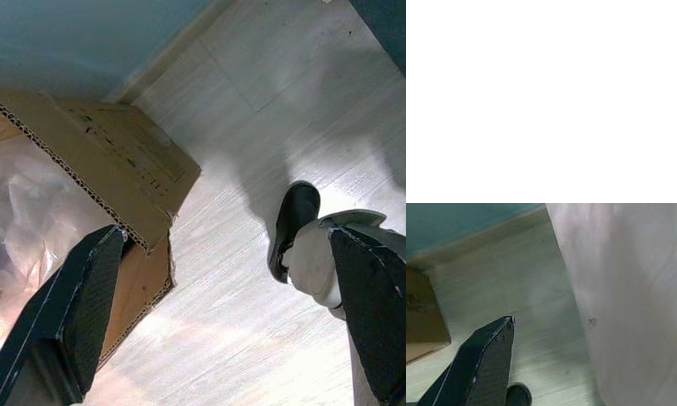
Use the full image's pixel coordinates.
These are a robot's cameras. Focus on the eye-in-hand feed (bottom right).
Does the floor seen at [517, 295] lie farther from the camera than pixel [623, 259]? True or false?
true
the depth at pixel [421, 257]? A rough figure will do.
0.77 m
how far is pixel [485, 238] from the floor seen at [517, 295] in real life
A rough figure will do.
0.15 m
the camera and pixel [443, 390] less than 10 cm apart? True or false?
true
